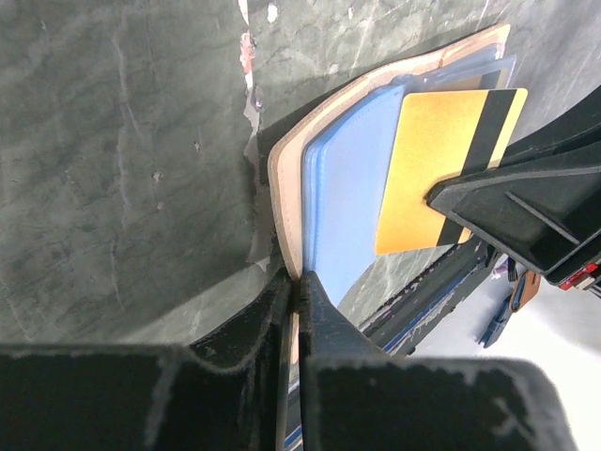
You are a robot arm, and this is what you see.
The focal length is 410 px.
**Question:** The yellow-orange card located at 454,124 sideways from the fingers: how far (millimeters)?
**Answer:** right by 63 millimeters

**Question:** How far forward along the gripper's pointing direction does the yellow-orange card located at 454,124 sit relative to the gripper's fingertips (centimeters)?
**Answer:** 5.7 centimeters

